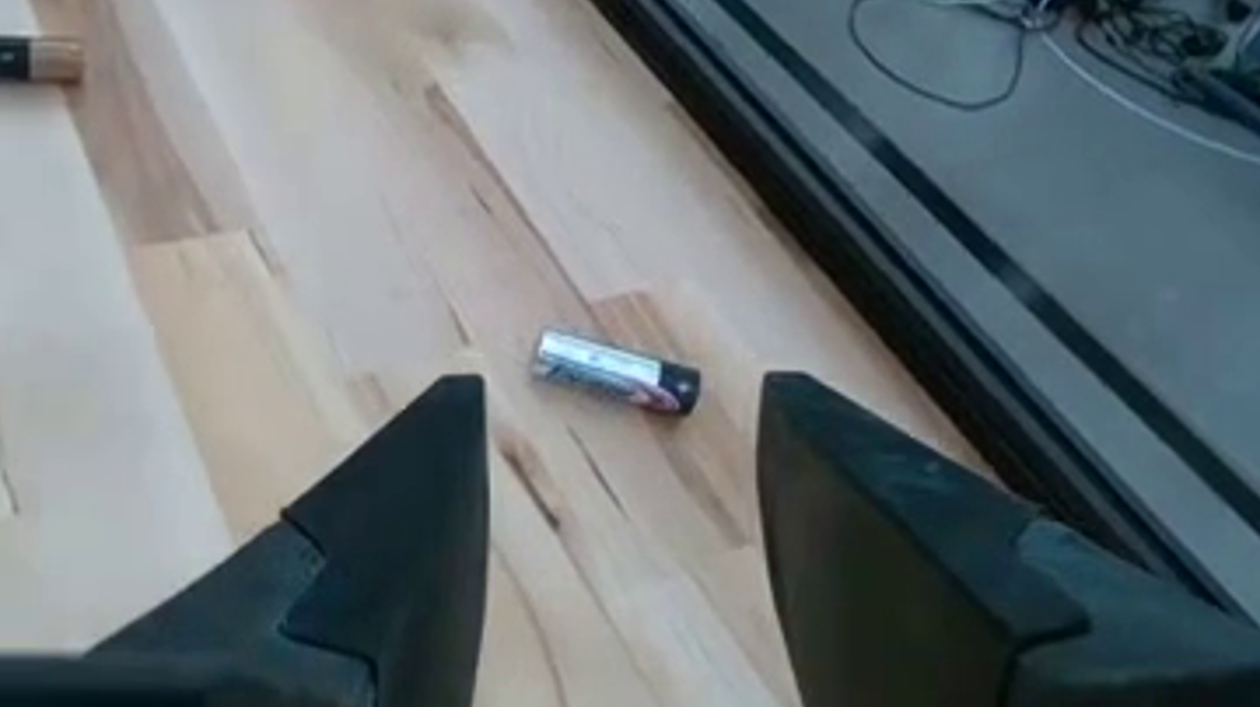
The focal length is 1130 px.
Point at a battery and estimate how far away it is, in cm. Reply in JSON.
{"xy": [586, 365], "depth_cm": 32.9}
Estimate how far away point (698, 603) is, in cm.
29.3
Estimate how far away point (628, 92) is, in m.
0.452
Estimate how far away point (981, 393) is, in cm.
35.9
